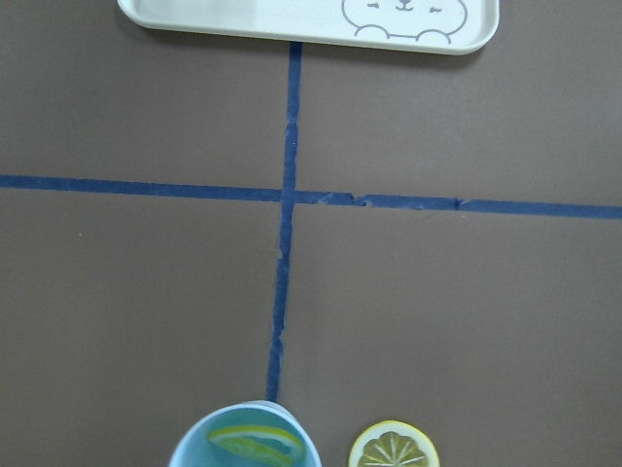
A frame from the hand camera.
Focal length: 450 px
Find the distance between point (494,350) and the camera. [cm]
The z-distance from the camera to point (494,350) is 32 centimeters.

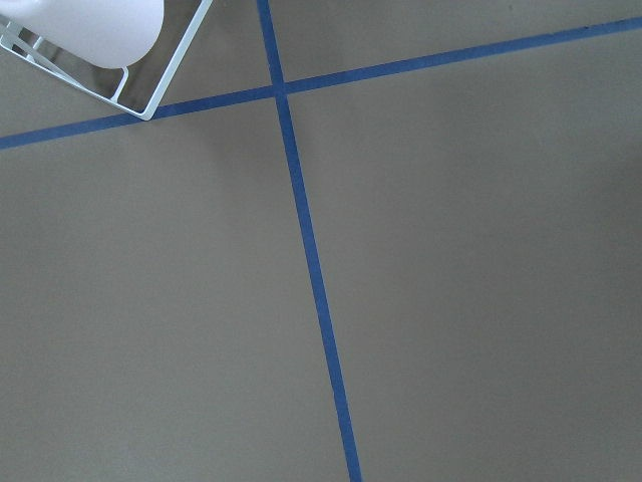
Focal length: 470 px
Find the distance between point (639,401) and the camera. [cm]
The z-distance from the camera to point (639,401) is 39 centimeters.

